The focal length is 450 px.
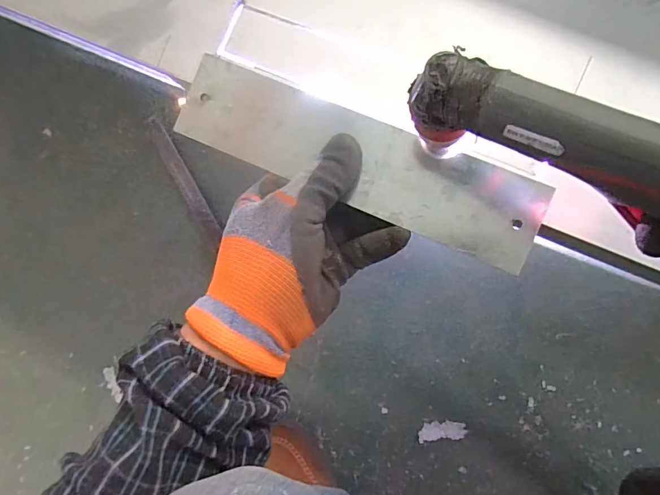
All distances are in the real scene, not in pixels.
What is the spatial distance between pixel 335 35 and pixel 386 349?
0.343 m

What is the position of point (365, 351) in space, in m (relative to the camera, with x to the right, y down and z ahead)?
(0.042, 0.121, 0.521)

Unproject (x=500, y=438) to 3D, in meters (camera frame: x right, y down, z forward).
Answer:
(0.189, 0.212, 0.486)

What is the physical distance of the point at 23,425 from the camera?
1.989 feet

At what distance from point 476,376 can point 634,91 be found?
0.339m

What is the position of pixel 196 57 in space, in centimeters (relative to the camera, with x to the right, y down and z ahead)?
(-9.1, -13.1, 31.8)

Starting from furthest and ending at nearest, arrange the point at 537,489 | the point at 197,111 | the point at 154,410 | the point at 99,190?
the point at 99,190, the point at 537,489, the point at 197,111, the point at 154,410

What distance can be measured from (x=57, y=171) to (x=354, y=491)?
1.791 feet

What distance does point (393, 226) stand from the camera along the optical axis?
11.09 inches

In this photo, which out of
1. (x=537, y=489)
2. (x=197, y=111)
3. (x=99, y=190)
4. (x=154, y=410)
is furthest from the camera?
(x=99, y=190)

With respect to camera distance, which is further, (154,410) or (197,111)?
(197,111)

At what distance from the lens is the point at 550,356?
18.92 inches

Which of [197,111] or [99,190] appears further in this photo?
[99,190]

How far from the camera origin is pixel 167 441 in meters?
0.234

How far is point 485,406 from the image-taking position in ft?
1.614

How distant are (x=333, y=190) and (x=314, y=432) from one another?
0.361 m

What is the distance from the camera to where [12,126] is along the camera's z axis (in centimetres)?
61.9

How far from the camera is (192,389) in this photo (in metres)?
0.228

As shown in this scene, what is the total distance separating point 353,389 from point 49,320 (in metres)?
0.402

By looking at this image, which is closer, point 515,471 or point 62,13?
point 62,13

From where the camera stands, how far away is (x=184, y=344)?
24.6cm

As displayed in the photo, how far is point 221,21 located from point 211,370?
0.232 metres

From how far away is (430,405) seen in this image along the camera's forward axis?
1.659ft
